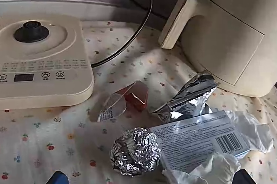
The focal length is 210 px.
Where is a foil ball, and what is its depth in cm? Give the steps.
Position in the image: (136, 152)
Endpoints: (110, 159), (158, 144)
Apparent span = sqrt((158 - 110)^2 + (159 - 144)^2) = 50 px
True span ≈ 4.6 cm
Distance from the camera = focal length * true span / apparent span = 210 * 4.6 / 50 = 19.3 cm
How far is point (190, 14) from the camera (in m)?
0.328
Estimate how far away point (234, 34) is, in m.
0.299
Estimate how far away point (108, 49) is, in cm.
34.5
